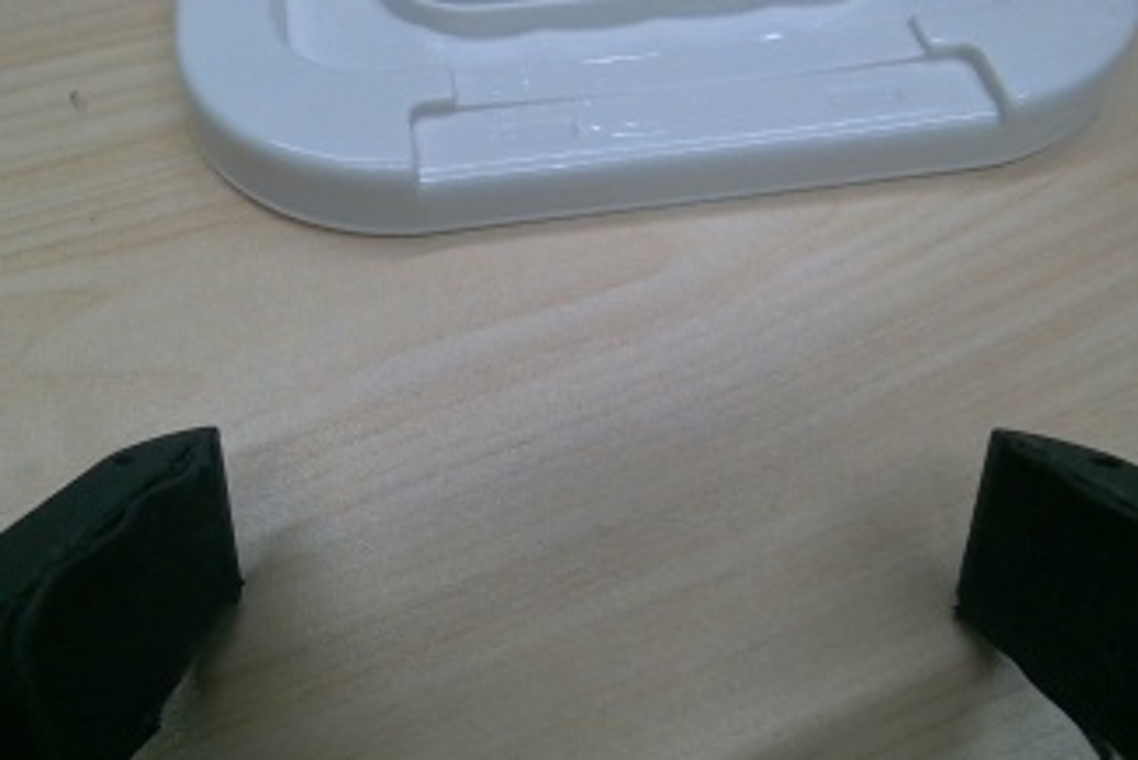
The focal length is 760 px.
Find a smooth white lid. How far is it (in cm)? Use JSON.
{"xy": [628, 106], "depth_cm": 12.0}
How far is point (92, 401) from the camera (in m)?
0.110
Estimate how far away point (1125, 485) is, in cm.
7.0
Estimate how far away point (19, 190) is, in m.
0.128
